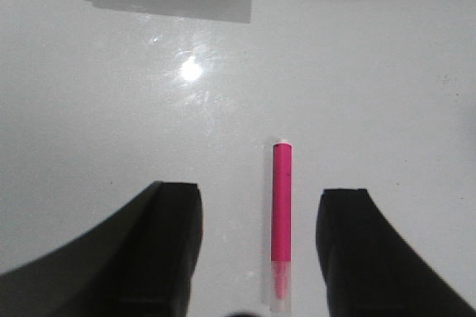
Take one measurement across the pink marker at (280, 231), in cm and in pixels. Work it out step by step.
Actual size ≈ 13.1 cm
Edge pixels: (280, 313), (281, 141)
Size in pixels = sqrt((281 - 280)^2 + (313 - 141)^2) = 172 px
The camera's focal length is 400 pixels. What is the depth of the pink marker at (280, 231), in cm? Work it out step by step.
Depth = focal length * actual size / size in pixels = 400 * 13.1 / 172 = 30.5 cm
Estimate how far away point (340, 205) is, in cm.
10.7
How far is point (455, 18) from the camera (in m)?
0.406
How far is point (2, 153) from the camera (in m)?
0.335
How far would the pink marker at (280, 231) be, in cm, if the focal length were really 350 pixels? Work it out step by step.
Depth = focal length * actual size / size in pixels = 350 * 13.1 / 172 = 26.7 cm
